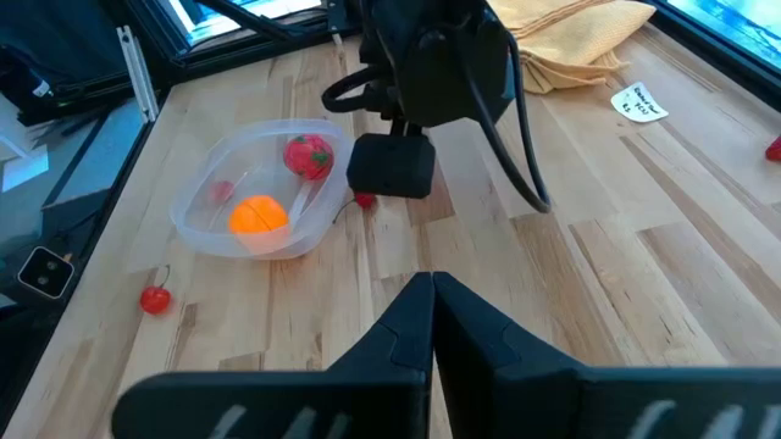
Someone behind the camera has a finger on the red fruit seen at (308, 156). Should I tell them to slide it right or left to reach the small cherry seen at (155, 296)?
left
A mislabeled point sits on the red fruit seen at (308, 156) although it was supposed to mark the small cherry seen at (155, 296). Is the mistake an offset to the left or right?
right
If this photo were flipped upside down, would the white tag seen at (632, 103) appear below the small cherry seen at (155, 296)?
yes
